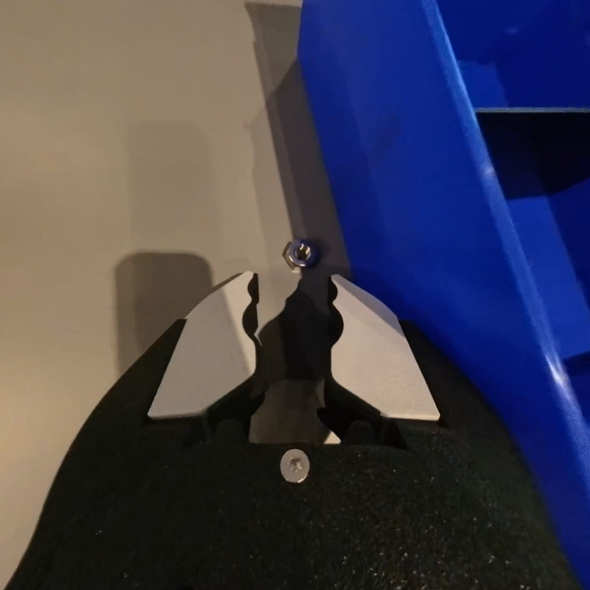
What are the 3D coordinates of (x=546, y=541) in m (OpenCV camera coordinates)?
(0.043, 0.042, 0.042)

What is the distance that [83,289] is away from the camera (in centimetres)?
12.9

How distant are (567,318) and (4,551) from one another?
0.350 metres

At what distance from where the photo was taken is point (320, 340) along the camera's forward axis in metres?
0.149

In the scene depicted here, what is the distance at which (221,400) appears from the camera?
64 millimetres

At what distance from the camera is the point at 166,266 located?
13.9 cm

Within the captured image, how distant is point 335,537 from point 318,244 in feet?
0.461

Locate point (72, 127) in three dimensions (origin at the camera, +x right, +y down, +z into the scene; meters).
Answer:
(-0.128, -0.096, 0.143)

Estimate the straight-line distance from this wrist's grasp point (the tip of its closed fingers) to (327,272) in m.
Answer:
0.026

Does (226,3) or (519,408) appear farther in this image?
(226,3)

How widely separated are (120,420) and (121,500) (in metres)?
0.021

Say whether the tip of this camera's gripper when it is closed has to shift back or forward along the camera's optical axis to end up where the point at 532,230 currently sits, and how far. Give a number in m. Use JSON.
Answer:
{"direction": "forward", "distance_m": 0.050}

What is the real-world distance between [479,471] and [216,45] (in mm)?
260

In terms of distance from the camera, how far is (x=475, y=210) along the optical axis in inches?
2.66

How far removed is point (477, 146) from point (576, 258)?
0.219m

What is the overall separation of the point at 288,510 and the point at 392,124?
0.393ft

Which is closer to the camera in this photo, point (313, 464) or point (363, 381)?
point (313, 464)

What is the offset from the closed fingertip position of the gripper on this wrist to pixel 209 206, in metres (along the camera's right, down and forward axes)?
(-0.052, -0.043, 0.008)

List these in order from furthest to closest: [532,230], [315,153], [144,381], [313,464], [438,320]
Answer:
[532,230], [315,153], [438,320], [144,381], [313,464]

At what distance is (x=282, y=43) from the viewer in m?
0.184

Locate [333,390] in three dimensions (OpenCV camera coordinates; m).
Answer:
(0.011, 0.027, 0.070)

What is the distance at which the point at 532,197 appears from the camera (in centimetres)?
19.9

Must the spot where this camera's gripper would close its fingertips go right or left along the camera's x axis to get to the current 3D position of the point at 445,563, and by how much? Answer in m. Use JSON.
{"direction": "right", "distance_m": 0.023}

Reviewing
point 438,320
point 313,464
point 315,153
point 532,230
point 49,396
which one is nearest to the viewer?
point 313,464

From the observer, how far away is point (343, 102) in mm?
128

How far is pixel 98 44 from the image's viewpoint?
0.155 m
